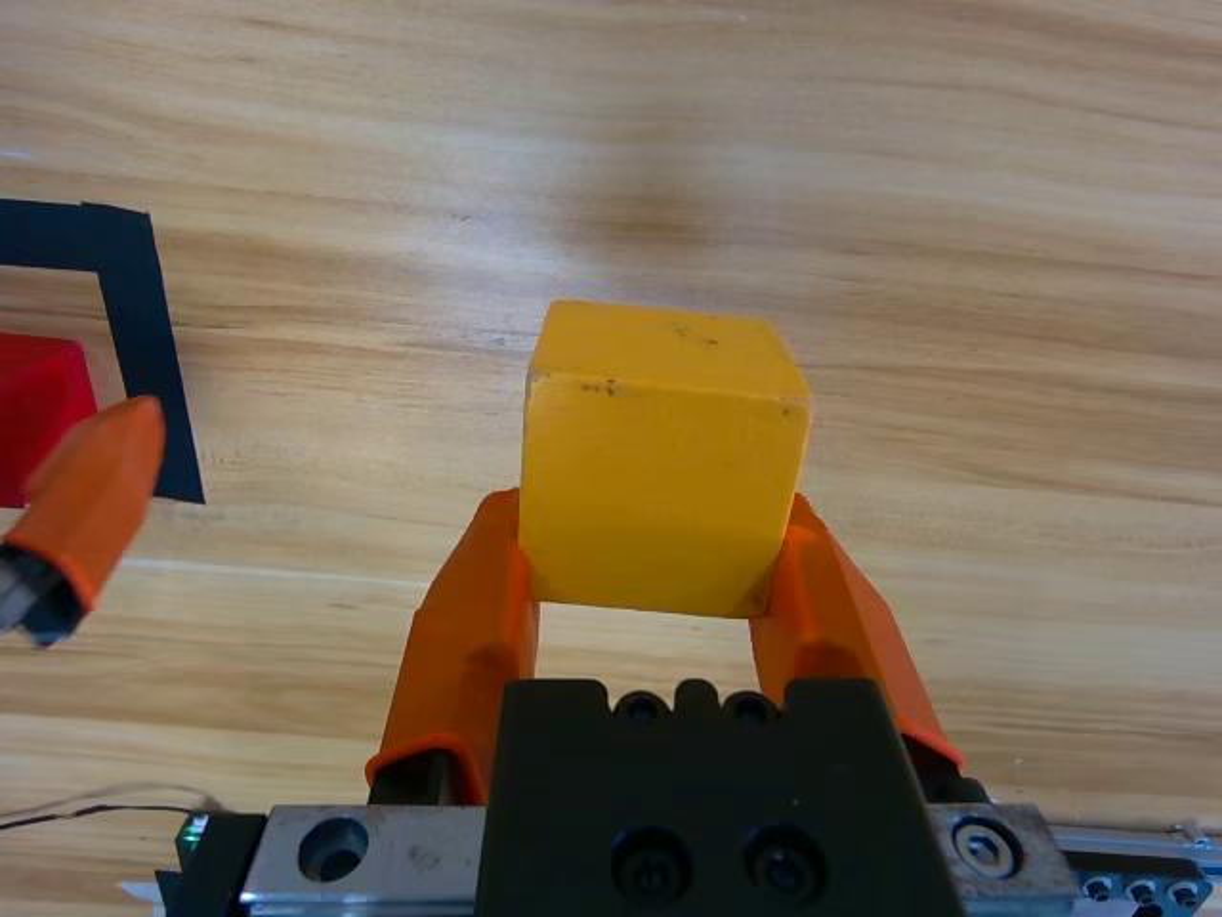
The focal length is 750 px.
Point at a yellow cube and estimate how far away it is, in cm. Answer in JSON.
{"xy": [669, 419], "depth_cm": 11.2}
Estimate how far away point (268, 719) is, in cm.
32.6
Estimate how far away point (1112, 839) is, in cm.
35.9
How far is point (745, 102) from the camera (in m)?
0.20
